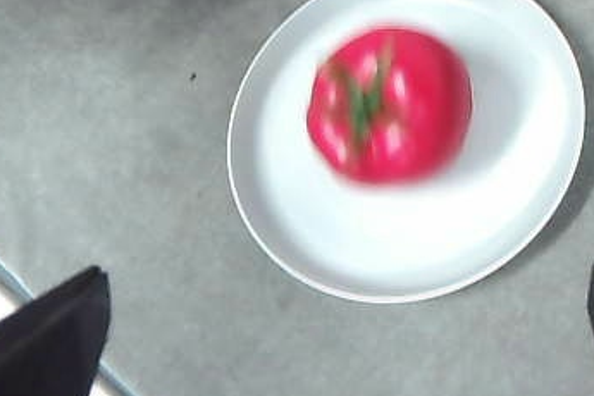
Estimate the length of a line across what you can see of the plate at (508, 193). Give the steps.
True size ≈ 18.6 cm
Edge pixels: (228, 133), (584, 133)
Size in the image = 584 − 228 = 356 px
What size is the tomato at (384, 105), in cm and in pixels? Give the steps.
True size ≈ 7.6 cm
Edge pixels: (309, 105), (470, 105)
Size in the image = 470 − 309 = 161 px
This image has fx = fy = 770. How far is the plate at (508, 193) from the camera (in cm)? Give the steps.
Distance = focal length × true size / size in the image = 770 × 18.6 / 356 = 40.2 cm
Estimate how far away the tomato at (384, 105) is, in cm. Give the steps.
Distance = focal length × true size / size in the image = 770 × 7.6 / 161 = 36.3 cm
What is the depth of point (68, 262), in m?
0.439
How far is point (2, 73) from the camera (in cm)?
51.8
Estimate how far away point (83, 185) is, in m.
0.459
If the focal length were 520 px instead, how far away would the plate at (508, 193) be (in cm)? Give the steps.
Distance = focal length × true size / size in the image = 520 × 18.6 / 356 = 27.2 cm
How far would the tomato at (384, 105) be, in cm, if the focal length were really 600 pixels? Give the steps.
Distance = focal length × true size / size in the image = 600 × 7.6 / 161 = 28.3 cm
